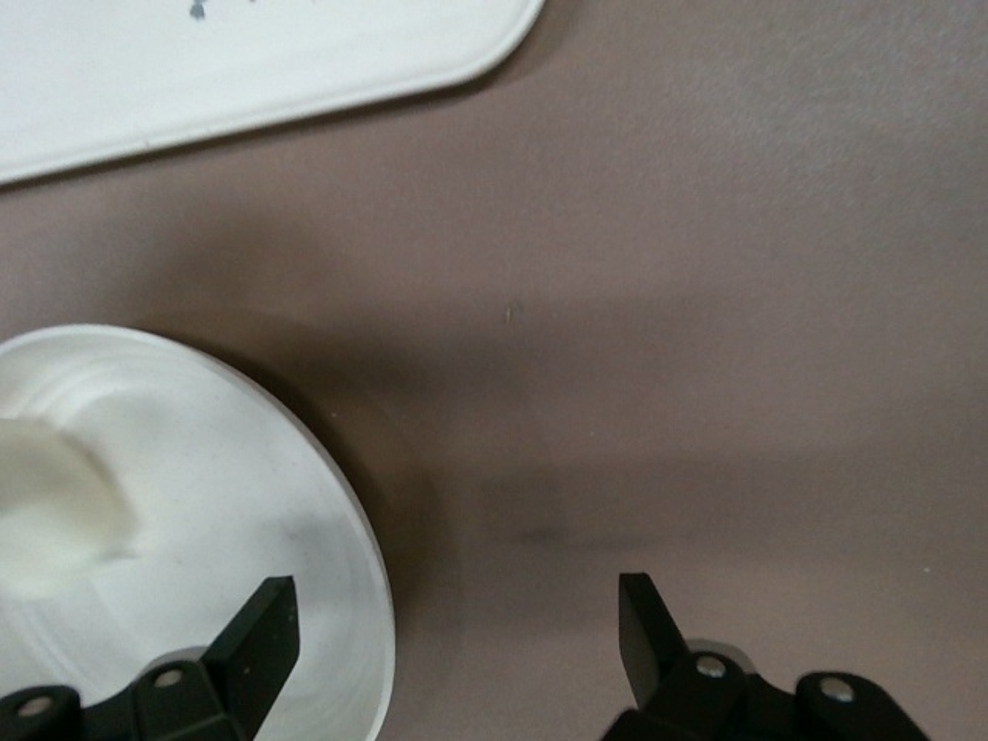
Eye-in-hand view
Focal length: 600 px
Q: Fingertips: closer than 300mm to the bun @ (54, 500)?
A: yes
